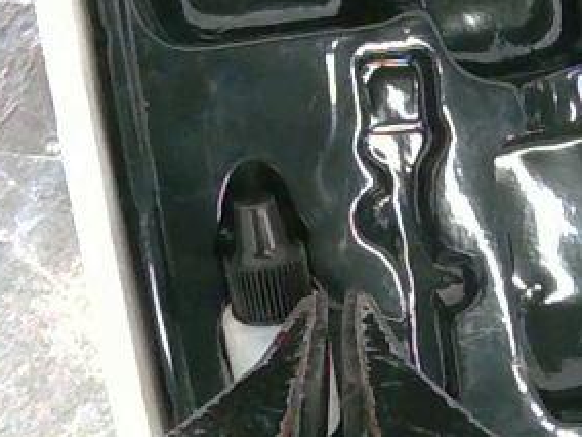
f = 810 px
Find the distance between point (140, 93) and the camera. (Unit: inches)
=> Close to 5.9 inches.
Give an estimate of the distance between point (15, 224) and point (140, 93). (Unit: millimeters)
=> Looks like 74 millimeters.
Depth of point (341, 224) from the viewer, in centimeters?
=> 15.8 centimeters.
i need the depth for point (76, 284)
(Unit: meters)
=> Depth: 0.209 meters.
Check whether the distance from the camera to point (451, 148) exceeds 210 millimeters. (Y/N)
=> N
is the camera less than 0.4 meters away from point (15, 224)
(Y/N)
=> Y
